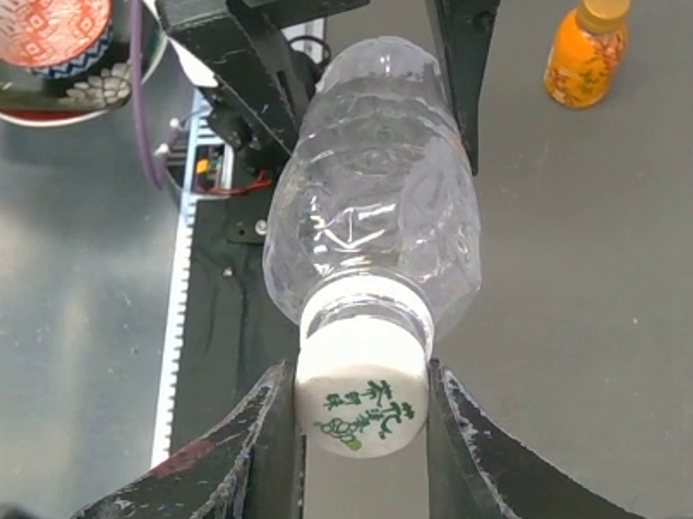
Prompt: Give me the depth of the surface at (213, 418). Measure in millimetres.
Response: 575

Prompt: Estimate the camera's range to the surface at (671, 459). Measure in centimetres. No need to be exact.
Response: 53

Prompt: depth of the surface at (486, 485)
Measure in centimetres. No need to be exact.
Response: 8

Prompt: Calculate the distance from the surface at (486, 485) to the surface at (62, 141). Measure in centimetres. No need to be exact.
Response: 70

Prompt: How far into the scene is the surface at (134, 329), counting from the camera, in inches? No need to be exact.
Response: 24

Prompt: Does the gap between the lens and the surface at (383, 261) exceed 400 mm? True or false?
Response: False

